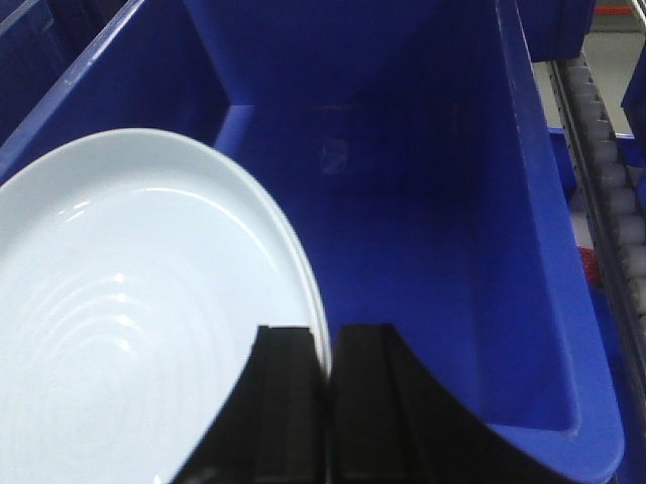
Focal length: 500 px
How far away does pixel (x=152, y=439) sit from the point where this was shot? 14.1 cm
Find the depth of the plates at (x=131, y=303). 15.9 cm
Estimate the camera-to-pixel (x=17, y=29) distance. 49.5 cm
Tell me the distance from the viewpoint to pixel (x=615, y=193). 50.1 cm
